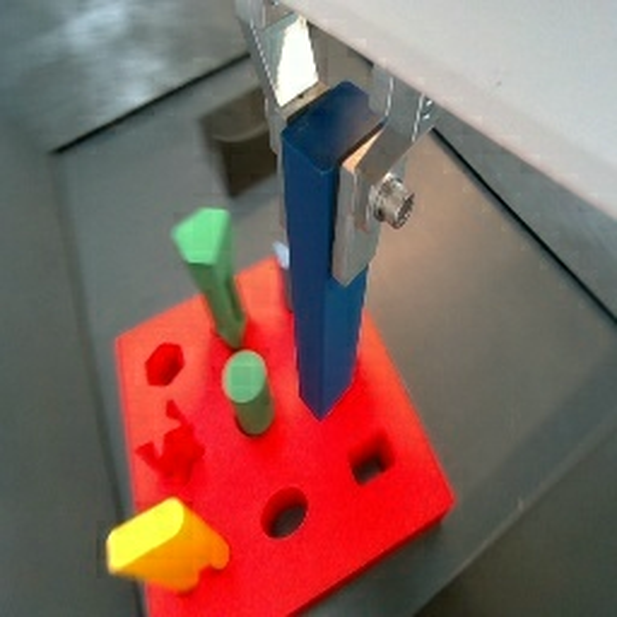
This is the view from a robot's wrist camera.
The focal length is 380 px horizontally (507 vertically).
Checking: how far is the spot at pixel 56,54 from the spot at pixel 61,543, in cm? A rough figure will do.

53 centimeters

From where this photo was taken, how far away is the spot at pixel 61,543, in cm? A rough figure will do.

30 centimeters

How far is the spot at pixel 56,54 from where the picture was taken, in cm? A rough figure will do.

56 centimeters

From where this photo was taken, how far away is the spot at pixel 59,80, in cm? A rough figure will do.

57 centimeters

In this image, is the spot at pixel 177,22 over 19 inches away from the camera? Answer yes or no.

Yes

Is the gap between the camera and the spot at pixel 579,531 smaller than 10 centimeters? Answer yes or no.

No

